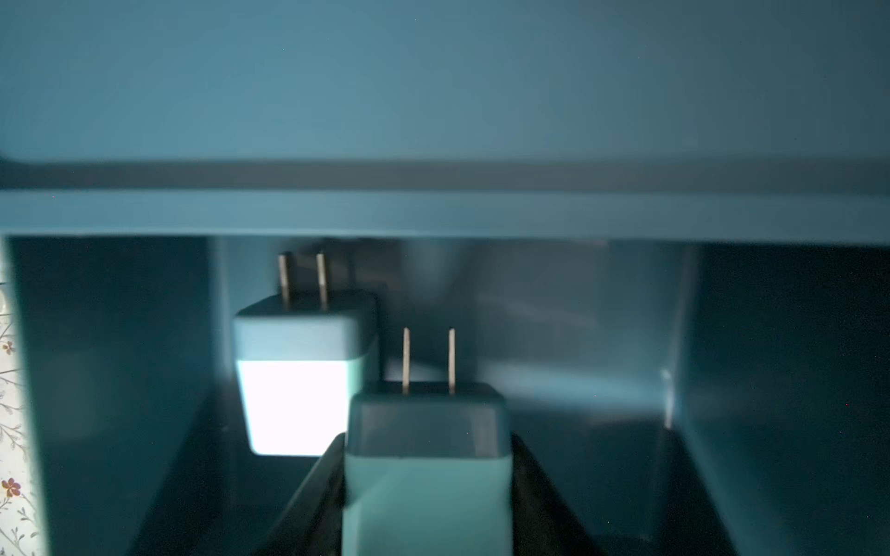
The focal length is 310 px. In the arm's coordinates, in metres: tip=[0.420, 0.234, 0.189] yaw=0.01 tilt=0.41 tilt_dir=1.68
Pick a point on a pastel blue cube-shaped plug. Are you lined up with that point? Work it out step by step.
Pastel blue cube-shaped plug: at (307, 356)
Spot straight below the gripper: (435, 451)
Error right in the picture ~ -0.039 m
Error up in the picture ~ 0.027 m
Picture right, in the arm's axes = (cos(yaw), sin(yaw)) = (cos(0.01), sin(0.01)) = (1.000, 0.010)
Picture up, in the arm's axes = (-sin(yaw), cos(yaw)) = (-0.010, 1.000)
Move = error right * picture right + error up * picture up = -0.039 * (1.000, 0.010) + 0.027 * (-0.010, 1.000) = (-0.039, 0.027) m
New position = tip + move = (0.420, 0.234) + (-0.039, 0.027) = (0.381, 0.261) m
Length of the move = sqrt((-0.039)**2 + 0.027**2) = 0.047 m
Lined up (within 0.02 m)? 0.047 >= 0.02, so no
